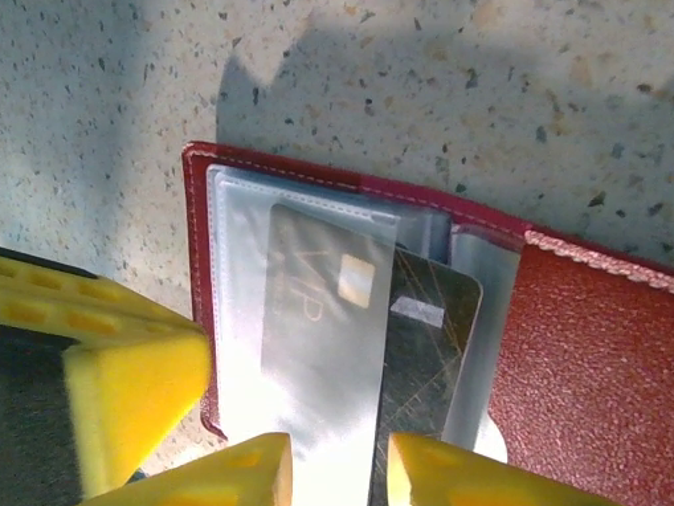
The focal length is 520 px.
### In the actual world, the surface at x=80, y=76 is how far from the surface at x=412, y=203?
14.1cm.

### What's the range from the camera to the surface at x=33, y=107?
21.2cm.

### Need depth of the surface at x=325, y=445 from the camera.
13.9cm.

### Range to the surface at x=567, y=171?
9.4cm.

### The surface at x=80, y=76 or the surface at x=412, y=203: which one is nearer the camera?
The surface at x=412, y=203.

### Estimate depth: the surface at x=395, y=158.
11.5cm.

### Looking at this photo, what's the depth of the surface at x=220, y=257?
14.5cm.

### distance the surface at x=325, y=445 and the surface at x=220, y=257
5.9cm.

